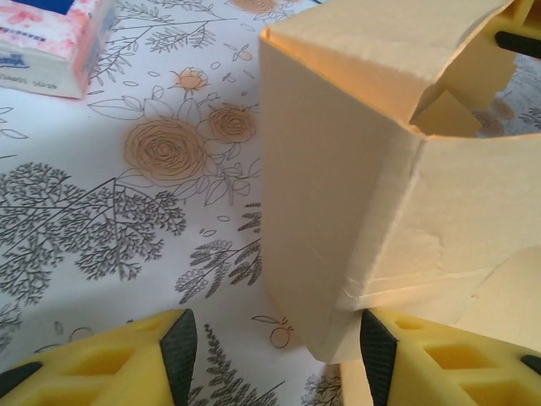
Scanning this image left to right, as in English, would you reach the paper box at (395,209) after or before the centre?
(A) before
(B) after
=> (B) after
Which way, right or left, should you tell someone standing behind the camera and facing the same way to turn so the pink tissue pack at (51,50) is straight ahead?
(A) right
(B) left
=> (B) left
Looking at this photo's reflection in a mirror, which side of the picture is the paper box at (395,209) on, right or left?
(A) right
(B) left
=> (B) left
